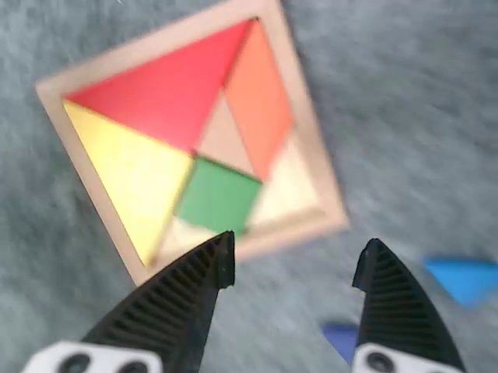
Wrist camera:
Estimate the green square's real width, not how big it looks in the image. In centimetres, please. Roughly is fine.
Around 4cm across.
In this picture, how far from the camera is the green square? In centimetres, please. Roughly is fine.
Its depth is about 18cm.
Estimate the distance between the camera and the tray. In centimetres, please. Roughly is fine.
Depth: 17cm.
